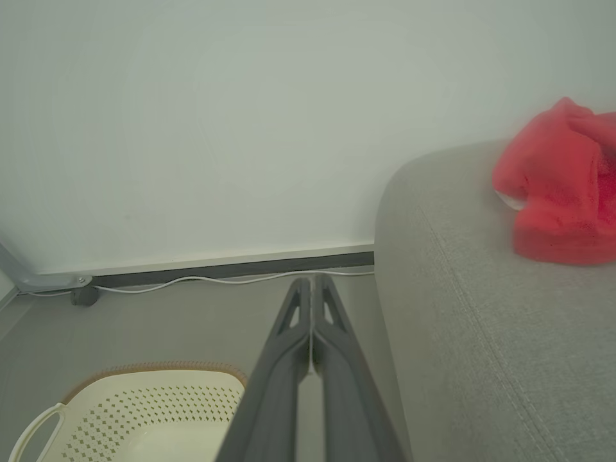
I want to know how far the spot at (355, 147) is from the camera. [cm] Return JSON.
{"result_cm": 66}
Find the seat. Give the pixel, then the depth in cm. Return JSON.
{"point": [538, 359], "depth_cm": 20}
